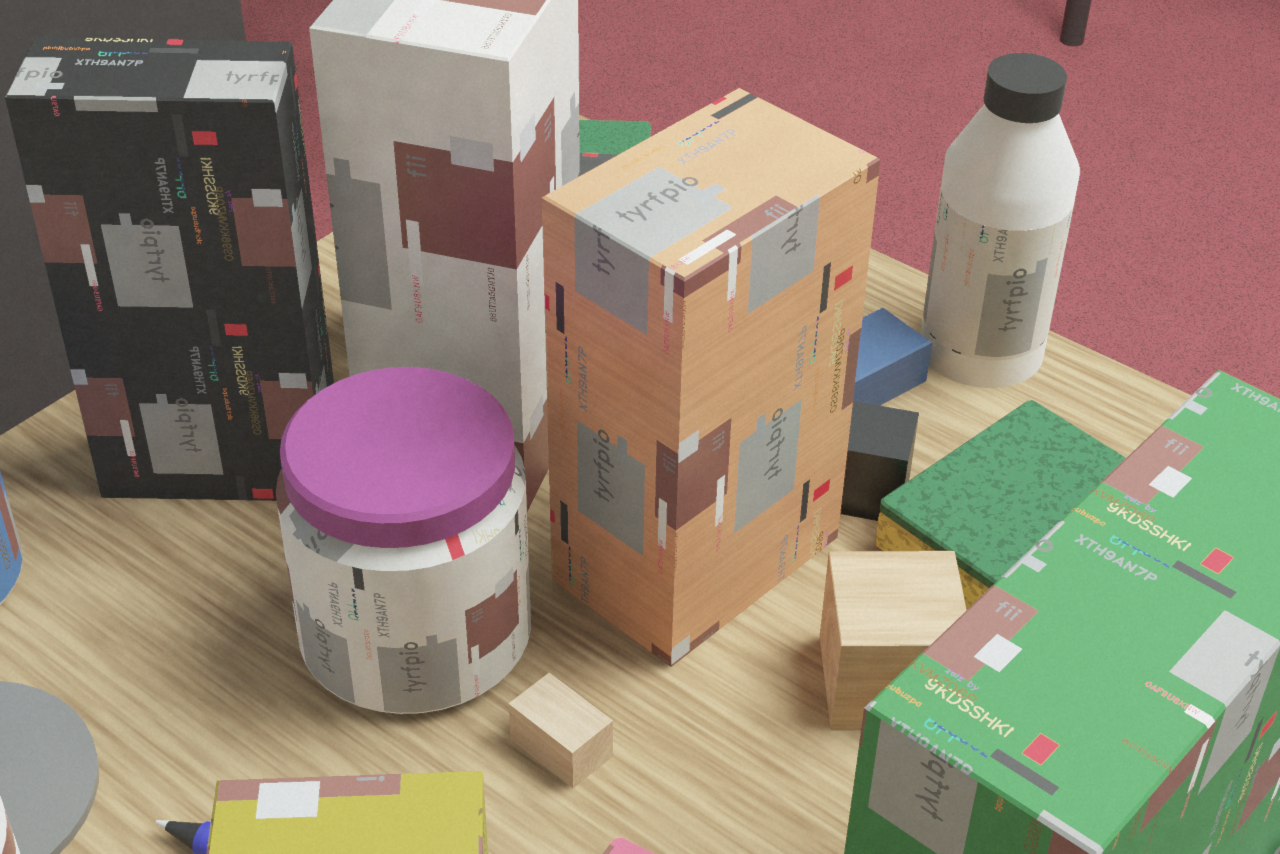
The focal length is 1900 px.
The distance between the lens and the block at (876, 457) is 713 mm.
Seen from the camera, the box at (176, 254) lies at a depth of 660 mm.
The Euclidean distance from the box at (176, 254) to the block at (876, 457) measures 265 mm.
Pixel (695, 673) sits 675 mm from the camera.
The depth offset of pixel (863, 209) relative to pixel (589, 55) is -1561 mm.
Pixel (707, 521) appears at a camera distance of 644 mm.
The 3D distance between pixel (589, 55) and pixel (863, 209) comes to 1606 mm.
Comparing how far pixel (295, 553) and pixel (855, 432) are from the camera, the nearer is pixel (295, 553).
